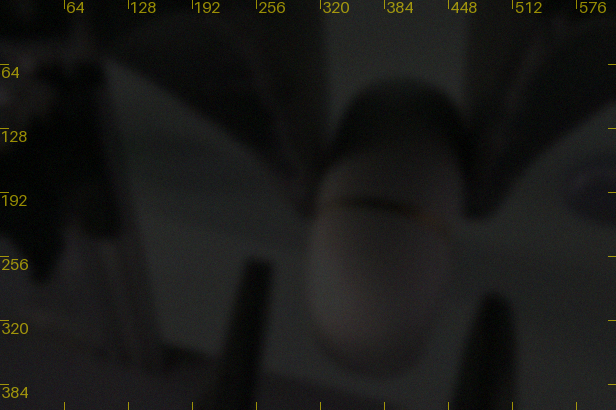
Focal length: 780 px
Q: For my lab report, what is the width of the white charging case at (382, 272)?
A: Around 0.9 inches across.
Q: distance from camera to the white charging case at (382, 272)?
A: The white charging case at (382, 272) sits about 4.5 inches away.
